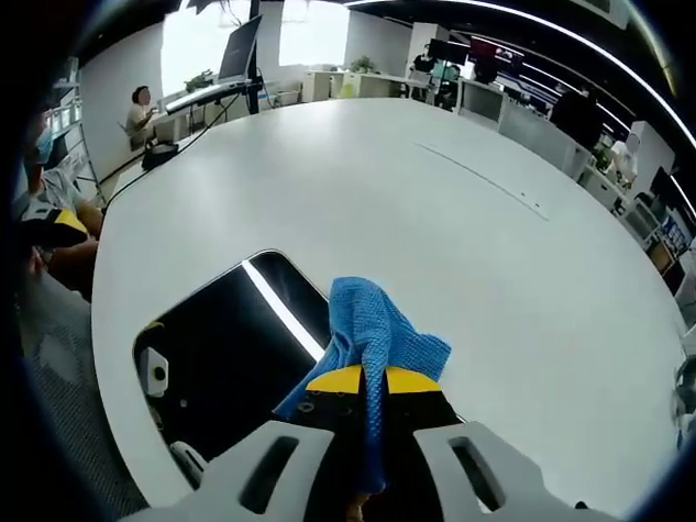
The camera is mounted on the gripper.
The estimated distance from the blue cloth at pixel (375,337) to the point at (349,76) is 407.3 centimetres.
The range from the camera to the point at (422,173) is 30.8 centimetres.
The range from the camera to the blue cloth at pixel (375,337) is 10.9 centimetres.
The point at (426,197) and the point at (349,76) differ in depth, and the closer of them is the point at (426,197).
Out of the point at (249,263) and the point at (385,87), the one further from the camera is the point at (385,87).
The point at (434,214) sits 23.9 centimetres from the camera.
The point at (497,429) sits 9.6 centimetres from the camera.
